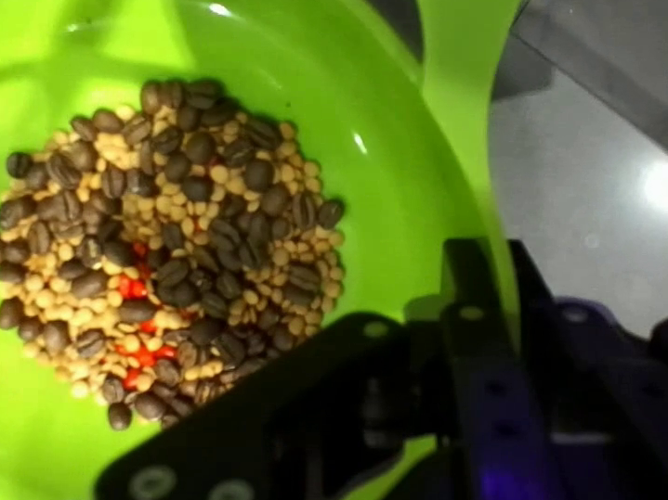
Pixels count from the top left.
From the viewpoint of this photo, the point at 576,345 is 12 centimetres away.
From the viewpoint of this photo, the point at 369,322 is 12 centimetres away.
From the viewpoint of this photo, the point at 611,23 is 126 centimetres away.
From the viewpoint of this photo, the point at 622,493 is 9 centimetres away.
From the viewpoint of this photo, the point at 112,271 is 25 centimetres away.
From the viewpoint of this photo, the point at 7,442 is 24 centimetres away.
